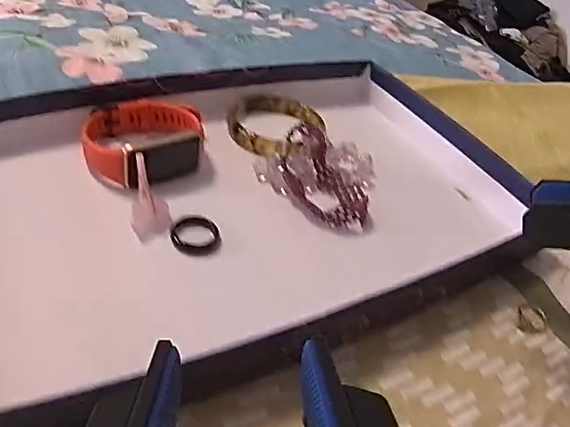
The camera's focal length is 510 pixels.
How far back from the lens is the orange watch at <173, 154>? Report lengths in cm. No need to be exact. approximately 25 centimetres
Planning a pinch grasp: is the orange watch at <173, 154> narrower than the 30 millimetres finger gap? no
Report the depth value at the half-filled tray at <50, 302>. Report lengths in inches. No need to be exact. approximately 8 inches
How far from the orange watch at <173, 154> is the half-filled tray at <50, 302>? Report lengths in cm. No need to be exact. approximately 10 centimetres
